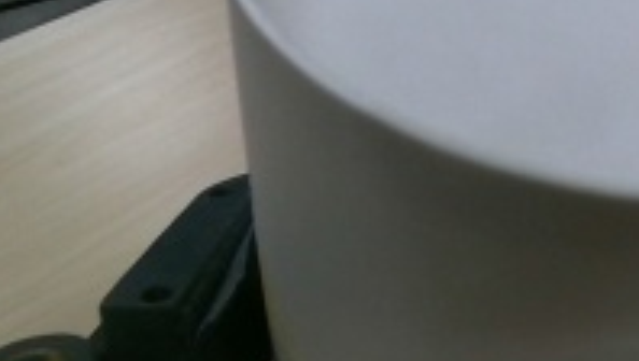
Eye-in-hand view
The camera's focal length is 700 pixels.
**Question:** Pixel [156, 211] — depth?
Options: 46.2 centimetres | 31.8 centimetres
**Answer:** 31.8 centimetres

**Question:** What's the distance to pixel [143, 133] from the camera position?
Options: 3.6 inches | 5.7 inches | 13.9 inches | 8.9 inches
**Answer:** 13.9 inches

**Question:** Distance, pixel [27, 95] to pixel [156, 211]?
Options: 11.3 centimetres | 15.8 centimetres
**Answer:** 11.3 centimetres

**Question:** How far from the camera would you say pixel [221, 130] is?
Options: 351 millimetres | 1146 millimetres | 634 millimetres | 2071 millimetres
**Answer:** 351 millimetres

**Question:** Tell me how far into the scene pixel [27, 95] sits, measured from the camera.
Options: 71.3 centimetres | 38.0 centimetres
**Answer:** 38.0 centimetres

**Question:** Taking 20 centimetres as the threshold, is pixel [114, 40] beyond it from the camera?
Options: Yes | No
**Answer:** Yes

